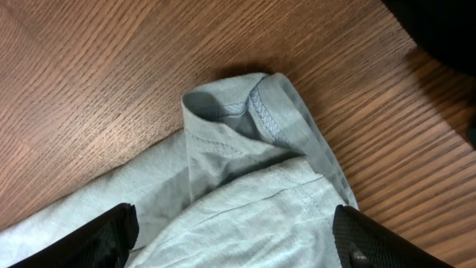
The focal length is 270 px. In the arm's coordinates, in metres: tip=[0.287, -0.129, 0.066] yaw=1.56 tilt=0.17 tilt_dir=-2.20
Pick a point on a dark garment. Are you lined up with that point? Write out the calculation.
Dark garment: pixel (442, 4)
Spot straight below the gripper: (251, 142)
Gap right in the picture ≈ 0.088 m
Gap up in the picture ≈ 0.076 m
Picture right, in the arm's axes = (cos(yaw), sin(yaw)) = (cos(1.56), sin(1.56)) = (0.011, 1.000)
Picture up, in the arm's axes = (-sin(yaw), cos(yaw)) = (-1.000, 0.011)
Move = gap right * picture right + gap up * picture up = 0.088 * (0.011, 1.000) + 0.076 * (-1.000, 0.011) = (-0.075, 0.089) m
Target = tip + move = (0.287, -0.129) + (-0.075, 0.089) = (0.212, -0.040) m
Distance to move = sqrt((-0.075)^2 + 0.089^2) = 0.116 m
Lined up (within 0.02 m)? 0.116 >= 0.02, so no
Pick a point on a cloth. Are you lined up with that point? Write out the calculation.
Cloth: pixel (236, 187)
Spot straight below the gripper: (251, 142)
Gap right in the picture ≈ -0.009 m
Gap up in the picture ≈ -0.031 m
Picture right, in the arm's axes = (cos(yaw), sin(yaw)) = (cos(1.56), sin(1.56)) = (0.011, 1.000)
Picture up, in the arm's axes = (-sin(yaw), cos(yaw)) = (-1.000, 0.011)
Move = gap right * picture right + gap up * picture up = -0.009 * (0.011, 1.000) + (-0.031) * (-1.000, 0.011) = (0.031, -0.009) m
Target = tip + move = (0.287, -0.129) + (0.031, -0.009) = (0.318, -0.138) m
Distance to move = sqrt(0.031^2 + (-0.009)^2) = 0.032 m
Lined up (within 0.02 m)? 0.032 >= 0.02, so no
